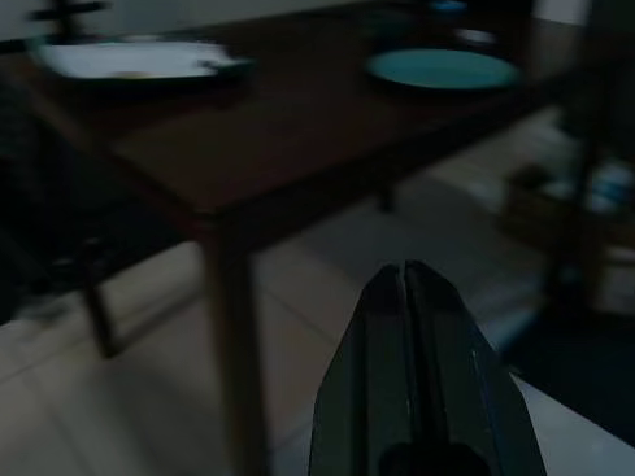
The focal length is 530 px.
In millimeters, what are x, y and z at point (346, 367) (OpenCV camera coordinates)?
(4, 19, 78)

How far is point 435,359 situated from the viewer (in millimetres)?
76

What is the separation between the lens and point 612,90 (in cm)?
100.3

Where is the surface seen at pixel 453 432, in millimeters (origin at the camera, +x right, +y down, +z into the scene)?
(17, 25, 68)

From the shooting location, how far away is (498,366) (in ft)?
0.262

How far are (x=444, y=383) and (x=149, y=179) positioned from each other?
484 mm

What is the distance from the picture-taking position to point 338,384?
0.076 meters

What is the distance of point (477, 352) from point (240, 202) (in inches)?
15.92

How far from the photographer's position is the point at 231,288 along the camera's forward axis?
0.498 meters

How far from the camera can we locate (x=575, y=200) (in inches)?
46.61

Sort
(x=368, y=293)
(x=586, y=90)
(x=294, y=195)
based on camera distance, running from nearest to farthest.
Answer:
1. (x=368, y=293)
2. (x=294, y=195)
3. (x=586, y=90)

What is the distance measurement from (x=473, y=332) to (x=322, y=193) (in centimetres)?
44.5

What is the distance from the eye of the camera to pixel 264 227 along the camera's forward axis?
1.609ft

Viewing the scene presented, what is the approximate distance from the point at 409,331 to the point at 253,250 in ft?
1.368

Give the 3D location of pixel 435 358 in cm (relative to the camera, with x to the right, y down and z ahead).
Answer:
(1.7, 1.7, 7.7)

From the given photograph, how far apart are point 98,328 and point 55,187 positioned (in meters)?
0.345

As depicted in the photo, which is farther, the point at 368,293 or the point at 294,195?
the point at 294,195

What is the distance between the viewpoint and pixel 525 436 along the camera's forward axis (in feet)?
0.233

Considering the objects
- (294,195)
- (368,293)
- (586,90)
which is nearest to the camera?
(368,293)

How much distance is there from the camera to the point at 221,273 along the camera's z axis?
1.576ft

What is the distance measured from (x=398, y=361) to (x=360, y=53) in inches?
33.49

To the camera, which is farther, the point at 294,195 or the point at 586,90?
the point at 586,90
